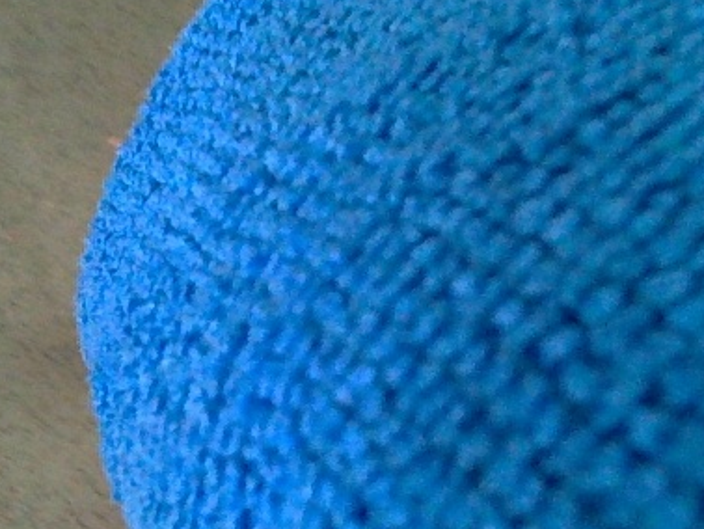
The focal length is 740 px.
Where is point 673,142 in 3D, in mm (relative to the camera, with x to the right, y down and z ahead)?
(37, -14, 87)

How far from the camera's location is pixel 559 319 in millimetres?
82

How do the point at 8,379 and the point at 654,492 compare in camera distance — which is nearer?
the point at 654,492

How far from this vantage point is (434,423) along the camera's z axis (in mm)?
84

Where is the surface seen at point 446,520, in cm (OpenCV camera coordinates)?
(1.0, 2.8, 7.8)

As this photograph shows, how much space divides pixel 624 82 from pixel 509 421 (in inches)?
1.74

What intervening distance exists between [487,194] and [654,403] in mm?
33

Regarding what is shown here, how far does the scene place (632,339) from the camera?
0.08 m

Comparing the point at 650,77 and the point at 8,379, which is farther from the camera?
the point at 8,379

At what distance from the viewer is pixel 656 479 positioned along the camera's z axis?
7.0 centimetres

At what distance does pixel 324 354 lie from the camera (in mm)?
95

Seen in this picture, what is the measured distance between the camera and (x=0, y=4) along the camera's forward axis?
15.72 inches

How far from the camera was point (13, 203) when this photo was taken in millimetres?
373

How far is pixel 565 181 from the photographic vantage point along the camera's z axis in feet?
0.29

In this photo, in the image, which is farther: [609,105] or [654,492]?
[609,105]

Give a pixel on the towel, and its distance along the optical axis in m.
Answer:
[559,377], 0.079 m

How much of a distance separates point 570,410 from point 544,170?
31mm
